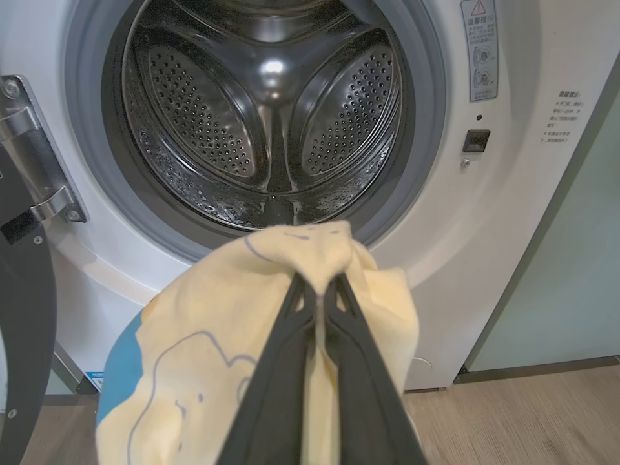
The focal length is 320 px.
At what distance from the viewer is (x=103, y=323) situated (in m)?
0.40

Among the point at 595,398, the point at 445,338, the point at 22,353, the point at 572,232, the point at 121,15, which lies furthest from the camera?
the point at 595,398

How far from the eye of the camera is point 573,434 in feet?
1.67

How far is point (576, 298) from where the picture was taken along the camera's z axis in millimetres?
416

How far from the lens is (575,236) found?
0.34 meters

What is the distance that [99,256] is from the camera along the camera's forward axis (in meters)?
0.35

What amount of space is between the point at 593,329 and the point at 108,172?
68.9 cm

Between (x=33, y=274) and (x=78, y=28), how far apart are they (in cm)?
20.3

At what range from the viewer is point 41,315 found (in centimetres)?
28.4

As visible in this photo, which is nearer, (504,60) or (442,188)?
(504,60)

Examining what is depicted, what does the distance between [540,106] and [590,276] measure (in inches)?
10.95

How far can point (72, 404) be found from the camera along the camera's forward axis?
0.58 m

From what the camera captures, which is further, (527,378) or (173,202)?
(527,378)

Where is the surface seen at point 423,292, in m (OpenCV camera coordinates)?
(0.139, 0.074, 0.386)

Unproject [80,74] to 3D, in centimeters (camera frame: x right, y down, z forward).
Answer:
(-17.6, -12.1, 23.8)

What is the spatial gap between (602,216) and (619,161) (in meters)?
0.07

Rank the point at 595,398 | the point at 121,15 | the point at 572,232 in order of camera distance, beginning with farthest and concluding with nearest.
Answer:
the point at 595,398 > the point at 572,232 > the point at 121,15

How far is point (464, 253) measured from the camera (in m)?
0.35

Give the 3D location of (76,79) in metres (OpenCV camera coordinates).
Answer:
(-0.180, -0.119, 0.240)

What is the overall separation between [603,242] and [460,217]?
191 millimetres

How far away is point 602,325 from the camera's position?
18.42 inches

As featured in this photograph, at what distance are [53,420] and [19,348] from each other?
0.44m

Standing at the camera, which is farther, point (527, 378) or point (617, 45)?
point (527, 378)
